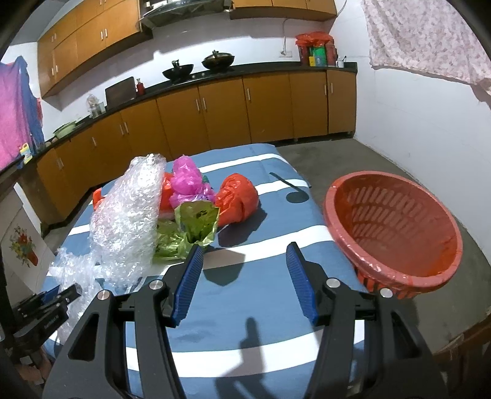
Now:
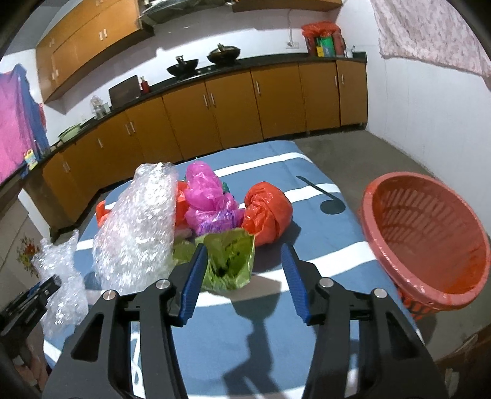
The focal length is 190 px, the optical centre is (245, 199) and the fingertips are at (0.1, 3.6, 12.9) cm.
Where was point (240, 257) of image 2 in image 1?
[208, 227]
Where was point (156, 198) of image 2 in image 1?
[147, 181]
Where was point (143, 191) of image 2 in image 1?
[137, 175]
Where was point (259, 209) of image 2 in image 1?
[227, 192]
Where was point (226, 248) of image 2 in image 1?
[197, 217]
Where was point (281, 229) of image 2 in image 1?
[247, 210]
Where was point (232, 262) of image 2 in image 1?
[203, 232]
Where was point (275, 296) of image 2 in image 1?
[239, 265]
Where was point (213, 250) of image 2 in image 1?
[187, 217]
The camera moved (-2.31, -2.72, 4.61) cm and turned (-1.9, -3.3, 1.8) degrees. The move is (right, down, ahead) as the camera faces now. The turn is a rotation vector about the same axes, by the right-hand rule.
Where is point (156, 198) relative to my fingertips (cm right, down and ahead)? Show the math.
Same point in image 1: (147, 181)
Lens distortion: too large to triangulate
Estimated depth: about 19.2 cm
Right of the camera: about -9.7 cm
Down from the camera: about -0.1 cm
Offset = (right, down, depth) - fingertips = (-9.7, -0.1, 19.2) - (0.1, 3.6, 12.9) = (-9.8, -3.7, 6.3) cm
Between the fingers? no
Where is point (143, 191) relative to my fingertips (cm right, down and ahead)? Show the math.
Same point in image 1: (137, 175)
Lens distortion: too large to triangulate
Estimated depth: about 20.1 cm
Right of the camera: about -12.0 cm
Down from the camera: about -1.0 cm
Offset = (right, down, depth) - fingertips = (-12.0, -1.0, 20.1) - (0.1, 3.6, 12.9) = (-12.1, -4.6, 7.2) cm
Between the fingers? no
